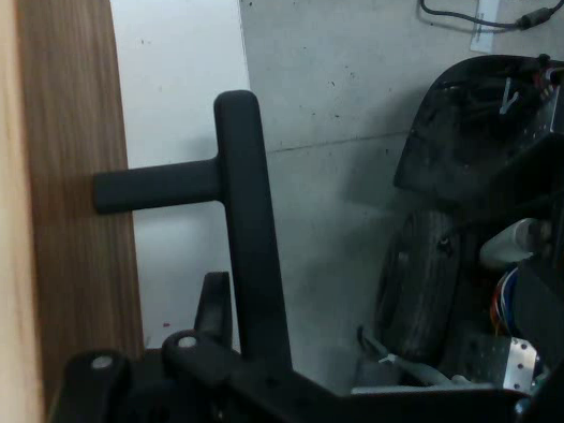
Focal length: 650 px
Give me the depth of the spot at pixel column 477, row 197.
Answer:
Approximately 27.1 in.
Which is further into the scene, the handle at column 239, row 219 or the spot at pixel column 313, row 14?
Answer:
The spot at pixel column 313, row 14.
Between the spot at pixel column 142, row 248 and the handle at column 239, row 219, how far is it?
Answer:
Approximately 2.7 in.
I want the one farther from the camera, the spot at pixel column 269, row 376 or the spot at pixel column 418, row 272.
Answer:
The spot at pixel column 418, row 272.
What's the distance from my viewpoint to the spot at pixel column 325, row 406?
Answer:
Approximately 4.1 in.
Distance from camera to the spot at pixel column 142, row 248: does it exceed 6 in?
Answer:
Yes.
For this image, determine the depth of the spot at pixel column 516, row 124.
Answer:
Approximately 25.9 in.
